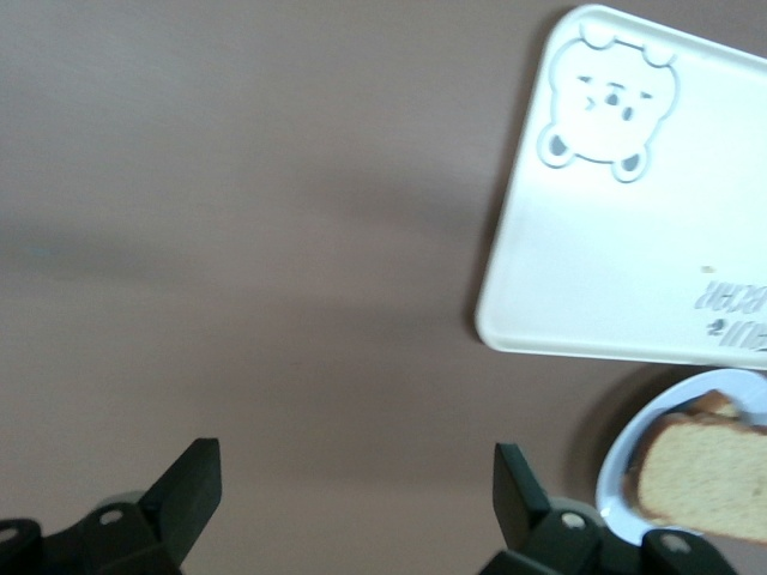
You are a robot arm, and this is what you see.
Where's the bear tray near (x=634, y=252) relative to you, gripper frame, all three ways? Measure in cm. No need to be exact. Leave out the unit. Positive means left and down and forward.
-23, -8, 25
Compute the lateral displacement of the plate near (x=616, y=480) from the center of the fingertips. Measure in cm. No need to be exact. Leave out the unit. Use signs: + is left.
-24
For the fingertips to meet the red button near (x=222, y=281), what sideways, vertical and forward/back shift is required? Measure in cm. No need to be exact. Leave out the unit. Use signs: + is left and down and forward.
no red button in view
